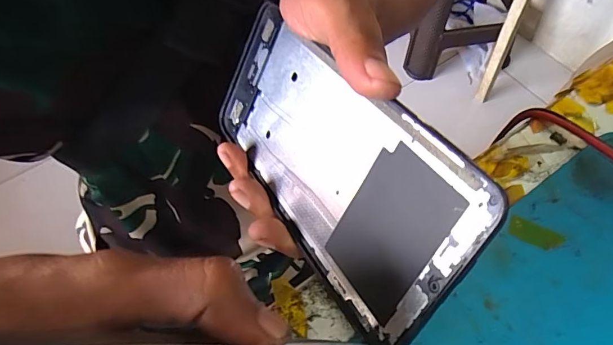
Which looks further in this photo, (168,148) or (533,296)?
(168,148)

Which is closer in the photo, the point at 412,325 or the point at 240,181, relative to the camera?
the point at 412,325

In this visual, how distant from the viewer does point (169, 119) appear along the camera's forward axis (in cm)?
29.5

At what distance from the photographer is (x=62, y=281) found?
0.387 ft

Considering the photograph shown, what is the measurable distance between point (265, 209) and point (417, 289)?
0.278ft

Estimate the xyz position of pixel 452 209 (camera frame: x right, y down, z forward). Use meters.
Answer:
(0.044, 0.011, 0.123)

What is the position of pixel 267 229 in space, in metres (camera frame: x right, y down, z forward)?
(-0.015, 0.024, 0.178)

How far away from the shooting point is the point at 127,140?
0.302m

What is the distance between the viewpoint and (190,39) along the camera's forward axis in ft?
0.799

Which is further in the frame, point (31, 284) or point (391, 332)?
point (391, 332)

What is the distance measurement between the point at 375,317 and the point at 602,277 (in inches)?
3.95

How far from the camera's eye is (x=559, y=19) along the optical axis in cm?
138.3

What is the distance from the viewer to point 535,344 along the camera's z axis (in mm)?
152

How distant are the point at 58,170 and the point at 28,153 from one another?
1.081 m

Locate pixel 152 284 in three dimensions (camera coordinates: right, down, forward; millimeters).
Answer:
(-41, 30, 119)

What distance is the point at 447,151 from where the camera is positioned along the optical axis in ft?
0.412

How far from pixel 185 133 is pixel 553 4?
152.9 centimetres

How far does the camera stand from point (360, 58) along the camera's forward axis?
13.9cm

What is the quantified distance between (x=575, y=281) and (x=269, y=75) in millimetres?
164

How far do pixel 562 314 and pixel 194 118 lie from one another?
24.4 centimetres

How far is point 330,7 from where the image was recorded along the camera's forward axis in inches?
6.22

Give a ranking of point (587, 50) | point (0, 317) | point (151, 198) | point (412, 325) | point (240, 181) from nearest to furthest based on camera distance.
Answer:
point (0, 317) < point (412, 325) < point (240, 181) < point (151, 198) < point (587, 50)

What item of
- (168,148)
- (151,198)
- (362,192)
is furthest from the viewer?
(151,198)
